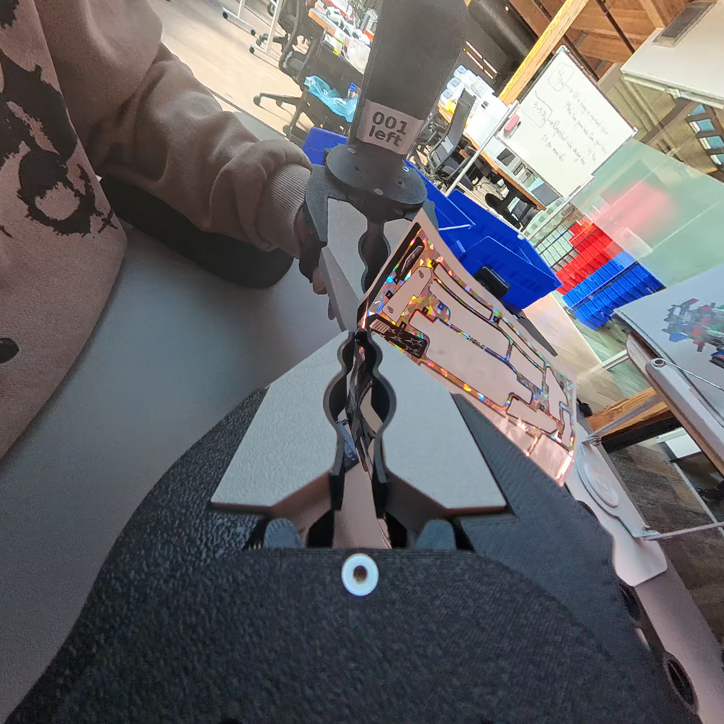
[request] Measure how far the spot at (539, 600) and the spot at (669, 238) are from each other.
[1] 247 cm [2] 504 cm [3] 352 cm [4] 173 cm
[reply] 2
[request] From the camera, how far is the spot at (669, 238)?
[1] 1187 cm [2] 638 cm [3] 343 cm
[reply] 3
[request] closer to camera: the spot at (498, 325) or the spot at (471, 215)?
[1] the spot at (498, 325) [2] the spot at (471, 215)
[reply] 1
